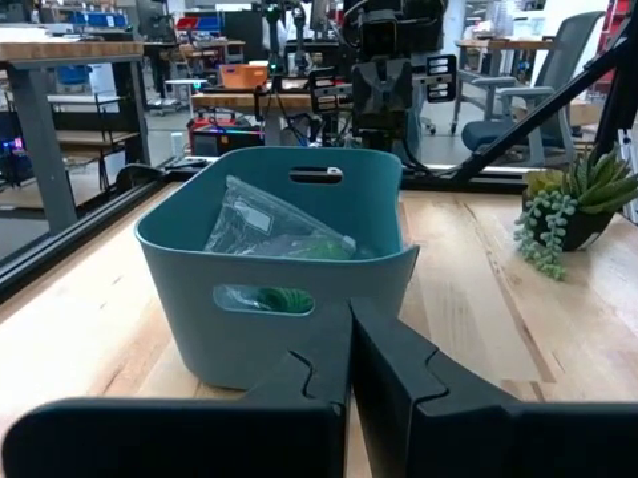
What's the range from the camera to the office chair seen at (x=562, y=48)? Give it in centimeters.
233 centimetres.
What's the range from the camera to the spot at pixel (x=83, y=371)? Give it in centimeters.
33 centimetres.
What's the range from the camera to the spot at pixel (x=15, y=230)? Give it in centimeters.
269 centimetres.
What's the range from the camera to the spot at pixel (x=596, y=246)? Give it in centimeters.
54 centimetres.
What's the range from the camera to the spot at pixel (x=618, y=79)? Give it in centimeters.
65 centimetres.
What's the range from the camera to the spot at pixel (x=347, y=278)? Give it in centimeters.
25 centimetres.
Report the depth value at the spot at pixel (x=561, y=175). Give it in centimeters.
54 centimetres.
What is the distance between the camera and the spot at pixel (x=566, y=148)? Give it in centimeters.
230 centimetres.
